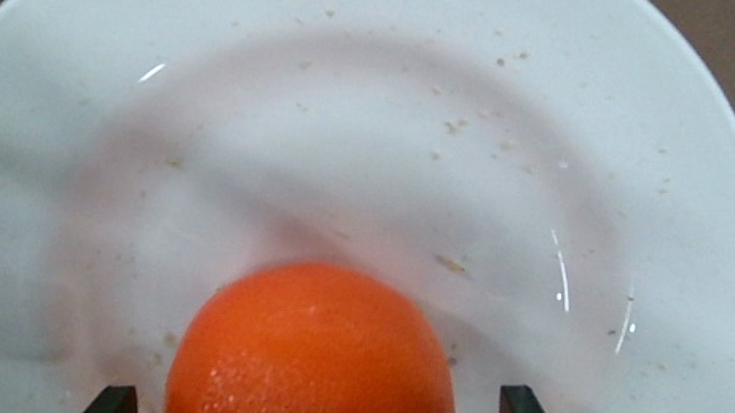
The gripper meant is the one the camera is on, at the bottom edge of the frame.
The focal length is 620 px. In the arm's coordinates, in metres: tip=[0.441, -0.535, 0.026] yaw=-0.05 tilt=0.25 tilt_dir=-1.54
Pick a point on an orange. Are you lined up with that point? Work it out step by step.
Orange: pixel (310, 401)
Spot straight below the gripper: (320, 399)
Error right in the picture ~ 0.000 m
Error up in the picture ~ 0.021 m
Picture right, in the arm's axes = (cos(yaw), sin(yaw)) = (cos(-0.05), sin(-0.05)) = (0.999, -0.050)
Picture up, in the arm's axes = (-sin(yaw), cos(yaw)) = (0.050, 0.999)
Move = error right * picture right + error up * picture up = 0.000 * (0.999, -0.050) + 0.021 * (0.050, 0.999) = (0.001, 0.021) m
Goal = tip + move = (0.441, -0.535) + (0.001, 0.021) = (0.442, -0.514) m
Distance to move = sqrt(0.001**2 + 0.021**2) = 0.021 m
Lined up (within 0.02 m)? 0.021 >= 0.02, so no
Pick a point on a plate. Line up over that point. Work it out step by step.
Plate: pixel (370, 64)
Spot straight below the gripper: (320, 399)
Error right in the picture ~ 0.016 m
Error up in the picture ~ 0.085 m
Picture right, in the arm's axes = (cos(yaw), sin(yaw)) = (cos(-0.05), sin(-0.05)) = (0.999, -0.050)
Picture up, in the arm's axes = (-sin(yaw), cos(yaw)) = (0.050, 0.999)
Move = error right * picture right + error up * picture up = 0.016 * (0.999, -0.050) + 0.085 * (0.050, 0.999) = (0.020, 0.084) m
Goal = tip + move = (0.441, -0.535) + (0.020, 0.084) = (0.461, -0.451) m
Distance to move = sqrt(0.020**2 + 0.084**2) = 0.086 m
Already lined up (within 0.02 m)? 0.086 >= 0.02, so no
